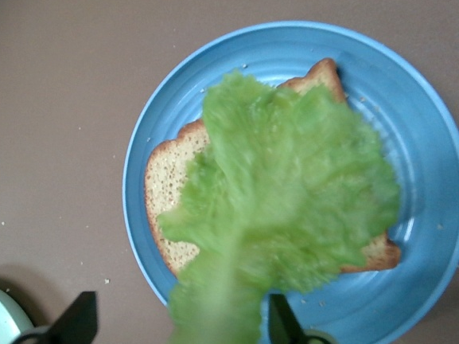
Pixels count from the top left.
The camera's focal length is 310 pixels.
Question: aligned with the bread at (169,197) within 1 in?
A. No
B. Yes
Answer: A

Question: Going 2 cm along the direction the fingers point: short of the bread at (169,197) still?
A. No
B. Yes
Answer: B

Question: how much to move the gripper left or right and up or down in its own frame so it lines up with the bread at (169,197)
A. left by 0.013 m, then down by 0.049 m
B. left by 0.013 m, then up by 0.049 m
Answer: B

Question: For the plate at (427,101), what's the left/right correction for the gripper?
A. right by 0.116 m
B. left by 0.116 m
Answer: A

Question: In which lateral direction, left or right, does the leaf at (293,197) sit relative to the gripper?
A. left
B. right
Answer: B

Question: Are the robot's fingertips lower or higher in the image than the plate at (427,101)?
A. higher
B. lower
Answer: B

